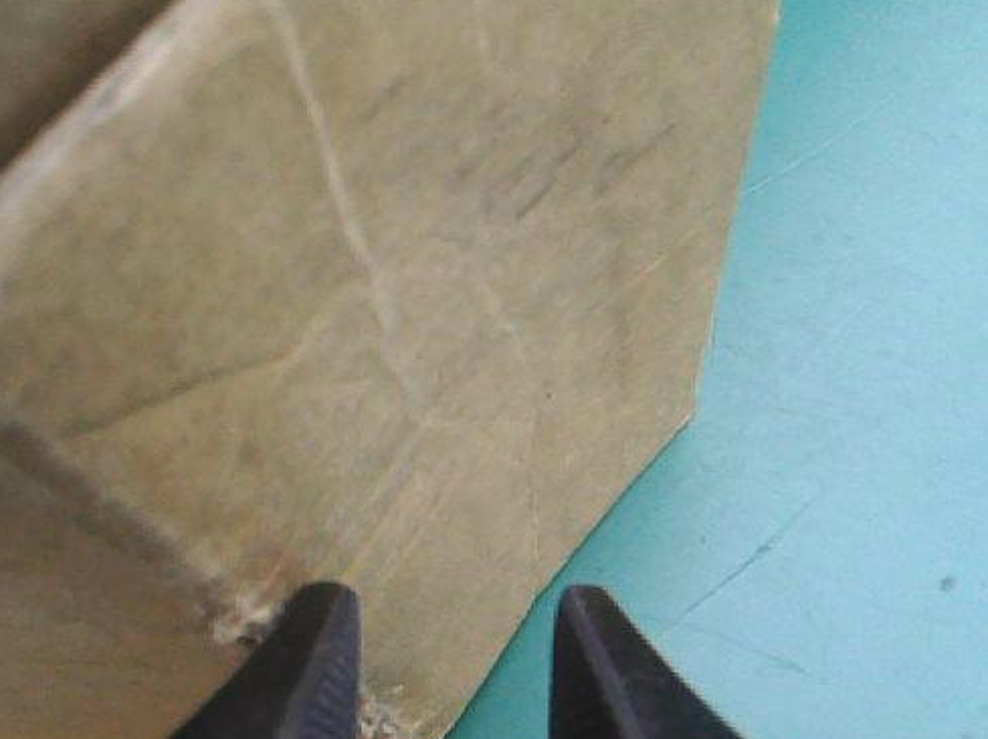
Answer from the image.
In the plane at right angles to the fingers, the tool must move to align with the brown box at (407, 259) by 0 centimeters left and 5 centimeters up.
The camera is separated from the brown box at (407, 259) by 10 centimeters.
